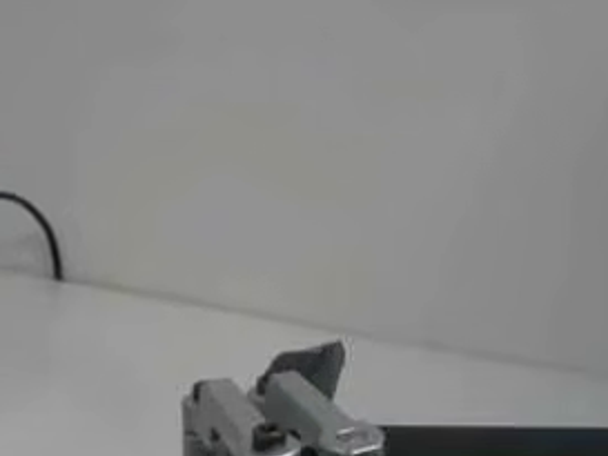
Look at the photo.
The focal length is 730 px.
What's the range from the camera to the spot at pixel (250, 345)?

64.4 centimetres

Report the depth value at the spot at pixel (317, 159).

65.2 centimetres

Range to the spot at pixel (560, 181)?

58.4 centimetres

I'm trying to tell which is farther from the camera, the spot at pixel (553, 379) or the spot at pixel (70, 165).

the spot at pixel (70, 165)

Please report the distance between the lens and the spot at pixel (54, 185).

74.7 centimetres

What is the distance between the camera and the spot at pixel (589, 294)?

59.6 centimetres

